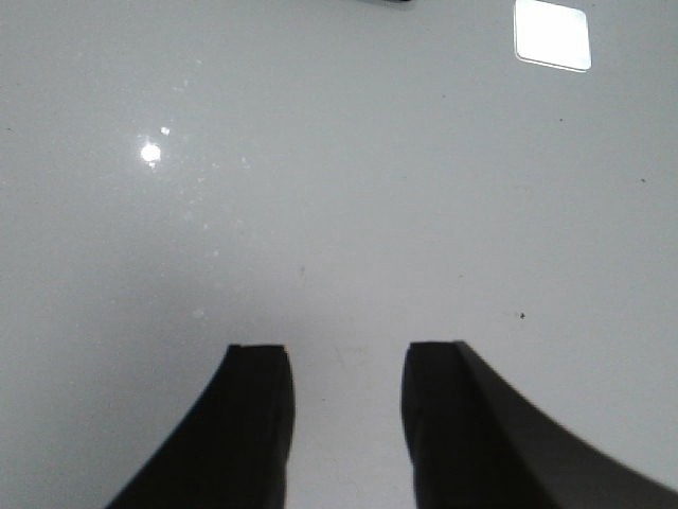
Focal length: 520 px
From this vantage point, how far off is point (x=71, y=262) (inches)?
12.7 in.
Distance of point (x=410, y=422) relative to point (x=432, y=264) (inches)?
10.3 in.
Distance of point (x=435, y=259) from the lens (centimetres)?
35.9 cm.
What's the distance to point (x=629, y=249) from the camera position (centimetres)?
38.5 cm.
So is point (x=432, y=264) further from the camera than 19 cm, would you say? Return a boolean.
True
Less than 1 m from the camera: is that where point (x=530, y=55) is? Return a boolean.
True
